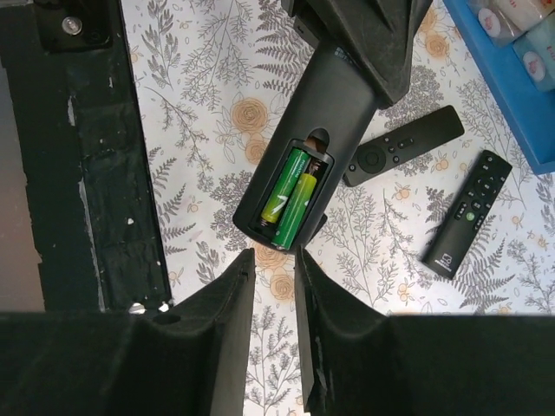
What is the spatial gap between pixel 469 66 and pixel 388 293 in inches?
11.20

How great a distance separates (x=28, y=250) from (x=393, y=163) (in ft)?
1.271

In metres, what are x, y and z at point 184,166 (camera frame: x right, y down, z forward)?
(-0.099, -0.047, 0.359)

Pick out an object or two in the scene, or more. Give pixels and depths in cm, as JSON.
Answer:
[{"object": "batteries", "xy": [290, 195], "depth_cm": 18.8}, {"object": "remote control", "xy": [323, 121], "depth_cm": 18.3}, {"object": "many-buttoned remote", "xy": [467, 212], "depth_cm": 37.4}]

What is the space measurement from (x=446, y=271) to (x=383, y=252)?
0.225 ft

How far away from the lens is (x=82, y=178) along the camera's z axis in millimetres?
347

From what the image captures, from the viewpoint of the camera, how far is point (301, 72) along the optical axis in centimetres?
37.9

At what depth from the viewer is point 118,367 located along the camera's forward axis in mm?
32

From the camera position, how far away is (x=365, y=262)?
0.372m

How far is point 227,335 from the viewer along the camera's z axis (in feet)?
0.234

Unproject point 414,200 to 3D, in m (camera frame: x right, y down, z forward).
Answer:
(0.154, -0.013, 0.383)

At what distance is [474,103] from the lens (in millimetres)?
398

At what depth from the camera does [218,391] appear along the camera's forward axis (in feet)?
0.211

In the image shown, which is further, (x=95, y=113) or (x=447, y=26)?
(x=447, y=26)

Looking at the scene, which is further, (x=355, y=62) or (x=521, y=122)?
(x=521, y=122)

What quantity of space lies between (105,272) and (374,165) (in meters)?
0.301

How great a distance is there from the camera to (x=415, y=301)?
375 mm
